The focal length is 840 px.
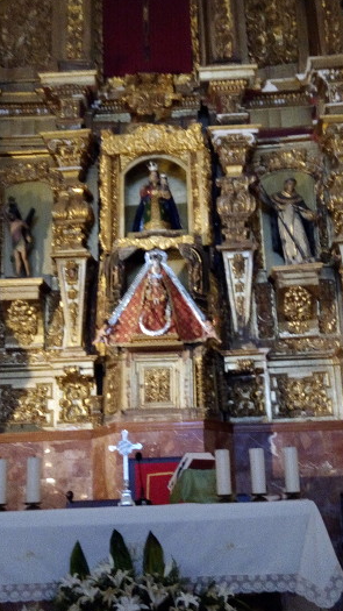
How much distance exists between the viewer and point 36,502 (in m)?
5.10

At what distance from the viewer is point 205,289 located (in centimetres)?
878

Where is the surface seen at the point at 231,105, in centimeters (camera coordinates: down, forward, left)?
(-224, 935, -68)

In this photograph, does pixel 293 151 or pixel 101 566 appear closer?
pixel 101 566

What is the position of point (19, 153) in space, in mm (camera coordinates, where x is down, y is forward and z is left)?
(-1758, 9633, 1757)

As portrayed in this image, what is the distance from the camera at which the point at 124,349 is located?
27.4 feet

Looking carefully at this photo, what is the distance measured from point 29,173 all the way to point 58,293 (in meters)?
1.51

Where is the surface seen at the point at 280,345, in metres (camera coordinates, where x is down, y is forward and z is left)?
(0.42, 8.98, -1.16)

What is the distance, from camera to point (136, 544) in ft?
13.6

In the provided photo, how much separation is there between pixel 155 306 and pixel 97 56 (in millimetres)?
3284

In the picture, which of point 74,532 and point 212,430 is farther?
point 212,430

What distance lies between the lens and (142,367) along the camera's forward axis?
8.37 metres

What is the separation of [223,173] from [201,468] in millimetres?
4809

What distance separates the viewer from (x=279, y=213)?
30.2 feet

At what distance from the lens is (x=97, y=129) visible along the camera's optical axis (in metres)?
9.75

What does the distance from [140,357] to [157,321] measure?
0.41 metres

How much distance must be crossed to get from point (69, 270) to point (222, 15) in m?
3.54

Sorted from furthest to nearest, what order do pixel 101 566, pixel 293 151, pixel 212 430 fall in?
pixel 293 151 > pixel 212 430 > pixel 101 566

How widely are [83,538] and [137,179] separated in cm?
612

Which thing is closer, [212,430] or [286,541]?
[286,541]

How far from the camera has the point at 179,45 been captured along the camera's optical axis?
9762 millimetres

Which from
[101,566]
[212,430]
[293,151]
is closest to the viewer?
[101,566]

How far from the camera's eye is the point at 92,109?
31.8 ft
